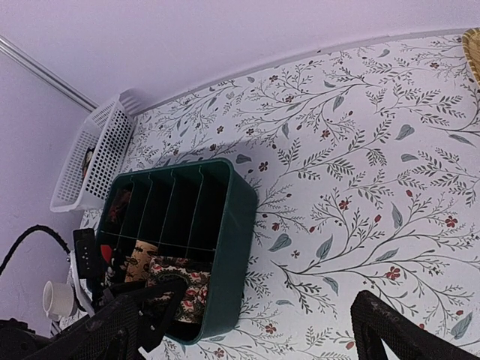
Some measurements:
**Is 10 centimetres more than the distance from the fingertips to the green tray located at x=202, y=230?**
No

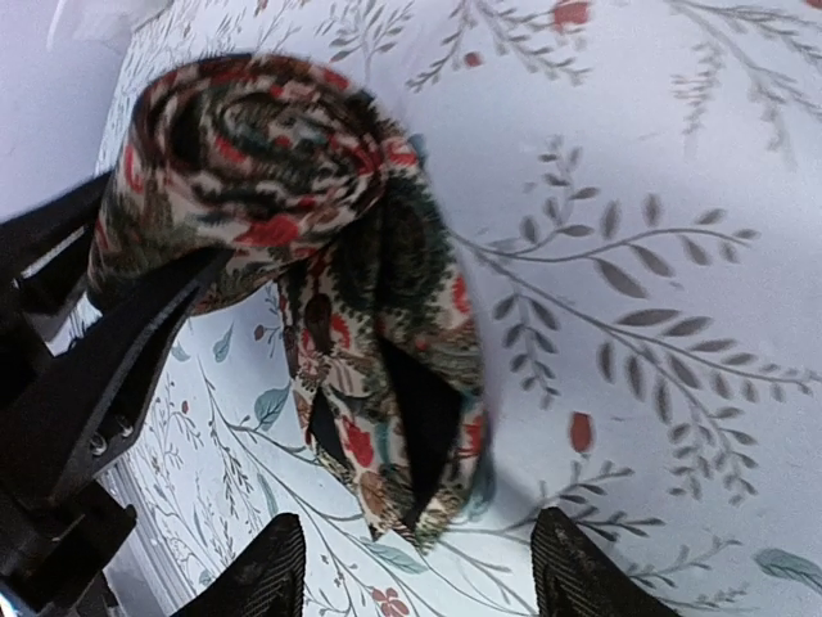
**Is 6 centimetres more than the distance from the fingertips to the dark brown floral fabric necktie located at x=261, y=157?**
No

